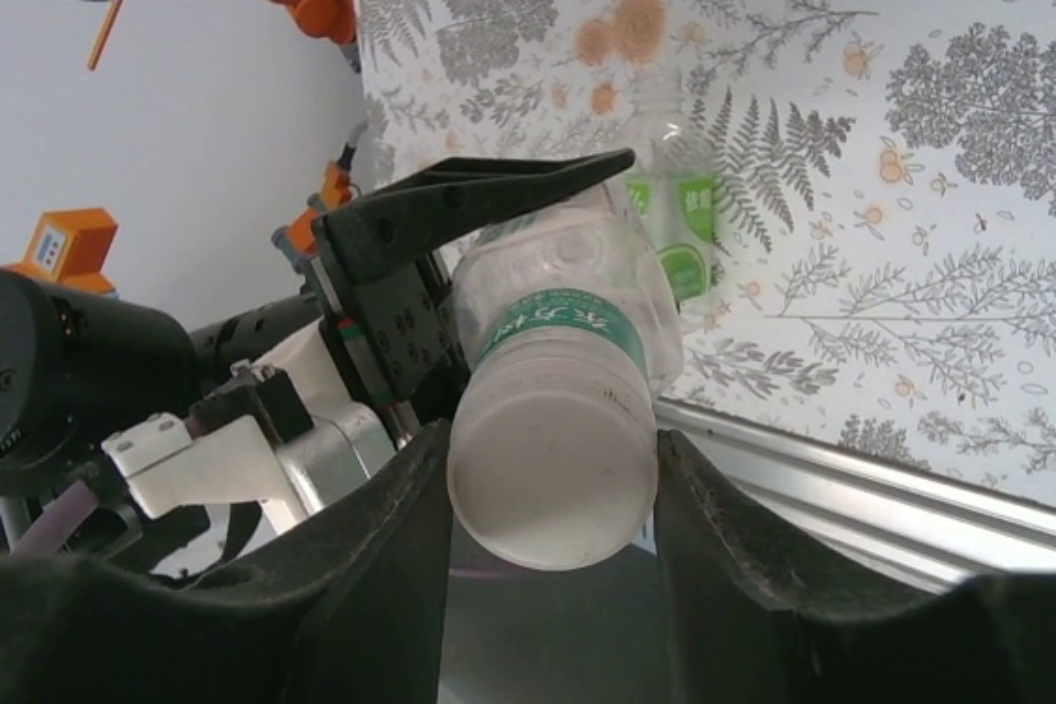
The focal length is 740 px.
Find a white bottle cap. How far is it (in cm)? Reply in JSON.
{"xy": [555, 425], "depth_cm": 13.4}
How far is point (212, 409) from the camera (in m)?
0.17
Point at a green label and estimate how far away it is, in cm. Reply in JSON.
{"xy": [697, 191], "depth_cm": 44.7}
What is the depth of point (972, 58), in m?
0.34
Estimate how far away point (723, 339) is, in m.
0.49
